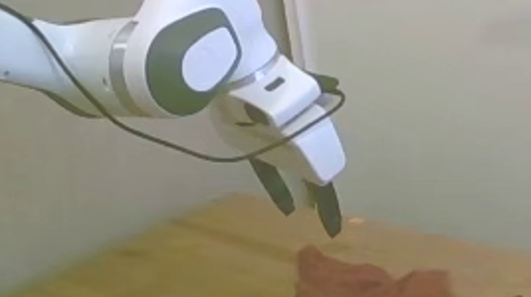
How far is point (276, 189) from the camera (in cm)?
91.7
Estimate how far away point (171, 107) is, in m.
0.683
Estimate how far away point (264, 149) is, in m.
0.841
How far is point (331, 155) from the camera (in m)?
0.776
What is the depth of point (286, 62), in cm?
79.2
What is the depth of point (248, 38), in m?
0.758
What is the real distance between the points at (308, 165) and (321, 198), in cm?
7.9
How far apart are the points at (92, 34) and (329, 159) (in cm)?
25.4
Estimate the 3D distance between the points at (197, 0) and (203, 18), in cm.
2.3
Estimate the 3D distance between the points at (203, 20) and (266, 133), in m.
0.169
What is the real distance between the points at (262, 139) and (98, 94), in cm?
18.7
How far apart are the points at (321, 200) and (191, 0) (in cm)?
26.3
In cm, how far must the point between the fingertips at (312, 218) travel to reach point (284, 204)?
4.2
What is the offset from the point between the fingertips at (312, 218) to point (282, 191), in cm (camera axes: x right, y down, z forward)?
-3.6, -3.1, 1.5
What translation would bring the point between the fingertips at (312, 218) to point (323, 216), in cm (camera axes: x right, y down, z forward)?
1.6, -1.1, -6.0
